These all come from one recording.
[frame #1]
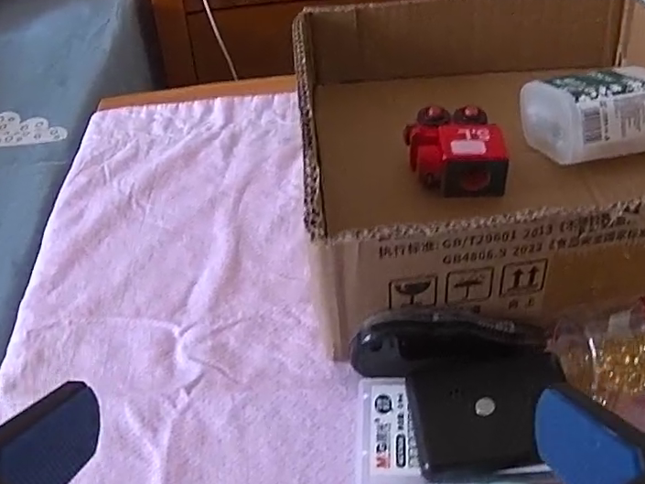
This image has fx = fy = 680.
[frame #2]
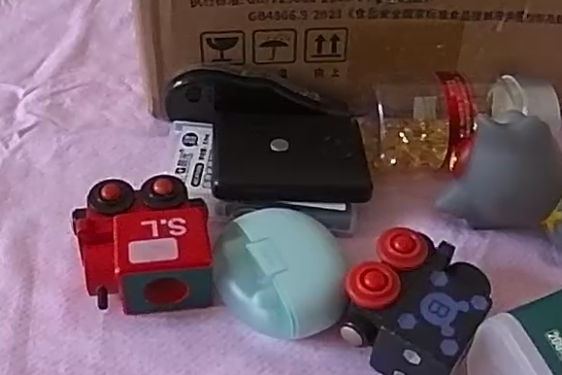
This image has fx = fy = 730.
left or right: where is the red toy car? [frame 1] right
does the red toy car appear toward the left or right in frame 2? left
